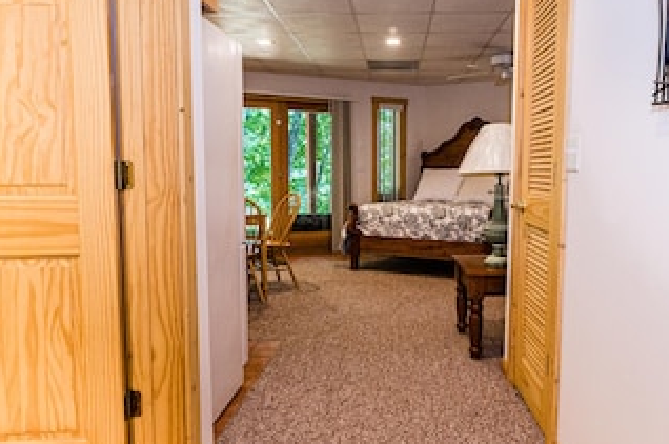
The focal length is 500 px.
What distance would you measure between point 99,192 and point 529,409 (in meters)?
2.07

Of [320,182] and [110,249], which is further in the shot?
[320,182]

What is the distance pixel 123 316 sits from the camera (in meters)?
1.75

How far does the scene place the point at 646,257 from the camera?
123 cm

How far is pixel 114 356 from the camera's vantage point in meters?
1.74

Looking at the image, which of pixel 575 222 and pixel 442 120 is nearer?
pixel 575 222

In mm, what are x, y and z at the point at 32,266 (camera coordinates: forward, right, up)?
(1704, -954, -140)

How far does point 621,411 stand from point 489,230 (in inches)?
74.0

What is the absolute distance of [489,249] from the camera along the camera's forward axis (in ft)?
15.7

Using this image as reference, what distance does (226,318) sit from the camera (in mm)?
2582

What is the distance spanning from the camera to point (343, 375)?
2892 millimetres

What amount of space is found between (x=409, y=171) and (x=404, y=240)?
2.27 metres

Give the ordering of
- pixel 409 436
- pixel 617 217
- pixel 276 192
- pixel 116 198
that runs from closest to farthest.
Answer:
pixel 617 217 → pixel 116 198 → pixel 409 436 → pixel 276 192

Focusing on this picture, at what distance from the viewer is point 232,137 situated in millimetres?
2599

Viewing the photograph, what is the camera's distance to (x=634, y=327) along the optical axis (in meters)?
1.29

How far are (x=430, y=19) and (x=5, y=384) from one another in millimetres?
3871

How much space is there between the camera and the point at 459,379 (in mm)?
2762

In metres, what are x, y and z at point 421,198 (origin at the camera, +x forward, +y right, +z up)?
(6.75, 1.22, 0.32)

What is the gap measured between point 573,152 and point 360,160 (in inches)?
218

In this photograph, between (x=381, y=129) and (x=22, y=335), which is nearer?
(x=22, y=335)

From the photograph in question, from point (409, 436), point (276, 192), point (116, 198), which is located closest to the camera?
point (116, 198)

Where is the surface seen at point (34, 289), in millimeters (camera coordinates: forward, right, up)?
(1708, -949, -214)

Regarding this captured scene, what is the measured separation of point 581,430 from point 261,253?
344 centimetres
